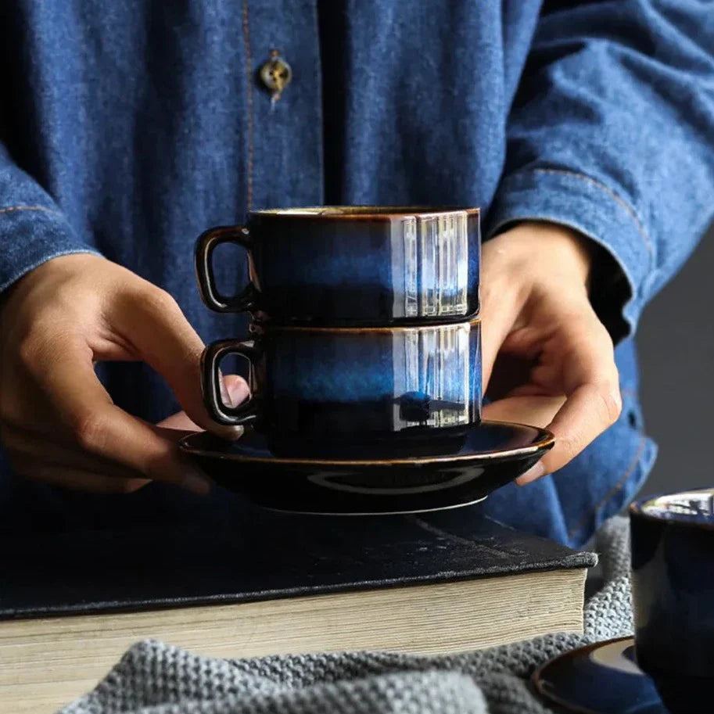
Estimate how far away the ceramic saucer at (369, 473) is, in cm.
80.7
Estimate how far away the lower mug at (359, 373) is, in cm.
82.6
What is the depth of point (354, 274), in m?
0.820
